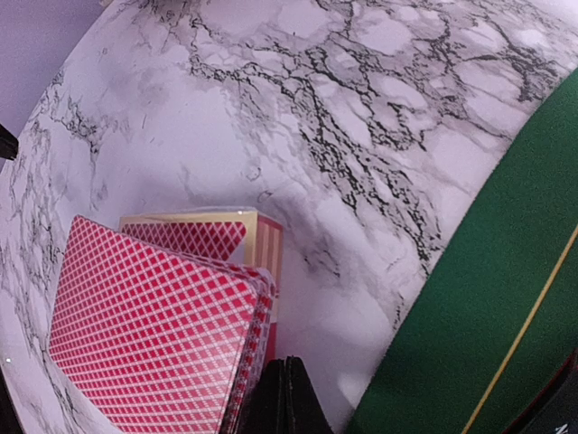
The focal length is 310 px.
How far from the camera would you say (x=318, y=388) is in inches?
3.64

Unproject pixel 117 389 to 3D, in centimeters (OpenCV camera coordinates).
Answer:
(-5.1, 5.5, 7.8)

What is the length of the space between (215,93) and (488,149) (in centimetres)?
12.0

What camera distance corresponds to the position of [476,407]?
70mm

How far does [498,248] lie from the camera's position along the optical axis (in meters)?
0.08

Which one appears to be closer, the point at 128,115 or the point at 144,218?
the point at 144,218

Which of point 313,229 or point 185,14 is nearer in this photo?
point 313,229

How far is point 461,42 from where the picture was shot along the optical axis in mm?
100

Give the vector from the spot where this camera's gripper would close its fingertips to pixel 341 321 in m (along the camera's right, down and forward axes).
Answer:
(0.018, -0.017, 0.002)

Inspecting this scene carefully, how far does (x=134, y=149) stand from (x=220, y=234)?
0.09m

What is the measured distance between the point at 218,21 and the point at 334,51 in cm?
8.2

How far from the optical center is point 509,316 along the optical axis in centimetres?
7.4

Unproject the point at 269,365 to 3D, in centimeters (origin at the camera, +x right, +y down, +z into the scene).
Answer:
(-0.4, 4.5, 8.6)

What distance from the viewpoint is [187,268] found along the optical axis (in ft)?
0.25

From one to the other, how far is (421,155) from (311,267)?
0.176 feet

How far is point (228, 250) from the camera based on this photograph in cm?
9.4

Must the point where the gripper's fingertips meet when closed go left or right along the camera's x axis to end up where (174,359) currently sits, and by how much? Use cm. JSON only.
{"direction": "left", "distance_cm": 2.9}

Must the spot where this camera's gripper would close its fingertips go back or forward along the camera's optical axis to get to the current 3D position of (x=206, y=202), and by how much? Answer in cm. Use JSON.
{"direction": "forward", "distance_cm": 3.2}

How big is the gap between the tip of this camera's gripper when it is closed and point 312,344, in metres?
0.01

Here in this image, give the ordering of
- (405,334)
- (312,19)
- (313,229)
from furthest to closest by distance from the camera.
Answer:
(312,19) > (313,229) > (405,334)

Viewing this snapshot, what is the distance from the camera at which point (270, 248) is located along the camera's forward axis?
0.329ft

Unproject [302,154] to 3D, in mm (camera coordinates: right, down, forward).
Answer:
(8, -23, 115)

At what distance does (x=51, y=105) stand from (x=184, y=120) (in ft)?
0.65

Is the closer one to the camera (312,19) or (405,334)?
(405,334)

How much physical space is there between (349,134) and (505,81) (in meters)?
0.07

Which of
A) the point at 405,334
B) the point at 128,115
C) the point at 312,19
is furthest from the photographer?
the point at 128,115

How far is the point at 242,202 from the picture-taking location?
0.12 m
